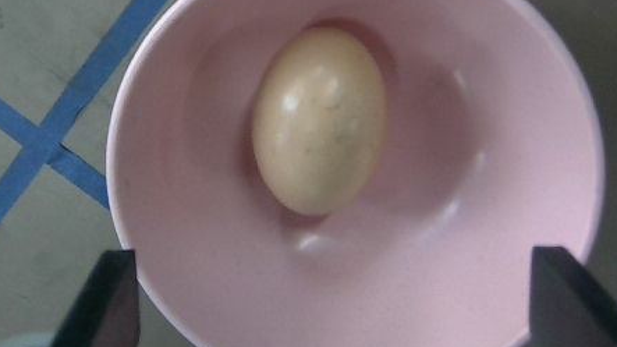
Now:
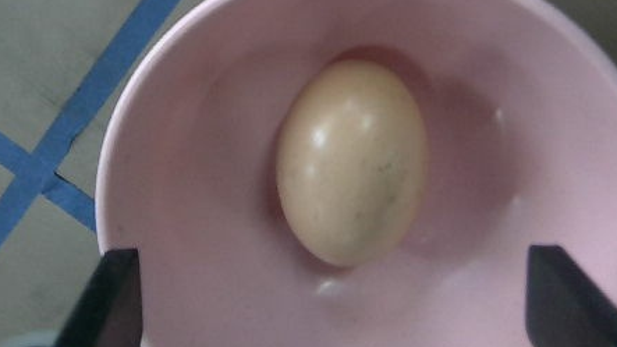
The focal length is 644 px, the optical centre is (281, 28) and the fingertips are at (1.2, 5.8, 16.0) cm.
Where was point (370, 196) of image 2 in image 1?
[334, 153]
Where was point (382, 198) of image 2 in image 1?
[344, 154]
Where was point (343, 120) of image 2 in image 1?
[313, 83]
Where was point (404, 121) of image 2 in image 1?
[367, 84]
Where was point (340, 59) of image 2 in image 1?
[312, 27]
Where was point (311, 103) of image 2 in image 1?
[285, 67]
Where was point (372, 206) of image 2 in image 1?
[335, 162]
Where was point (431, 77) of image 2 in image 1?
[395, 47]
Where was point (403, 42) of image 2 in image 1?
[372, 16]
